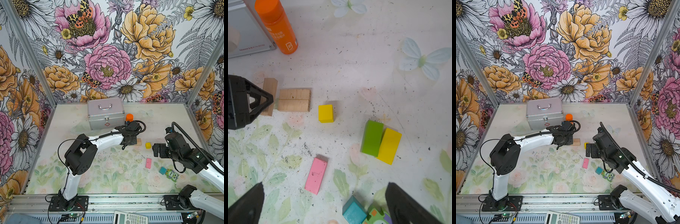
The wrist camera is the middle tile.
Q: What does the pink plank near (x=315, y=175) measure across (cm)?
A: The real-world width of the pink plank near (x=315, y=175) is close to 2.8 cm.
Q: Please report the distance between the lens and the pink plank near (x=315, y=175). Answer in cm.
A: In camera coordinates, the pink plank near (x=315, y=175) has a depth of 25.1 cm.
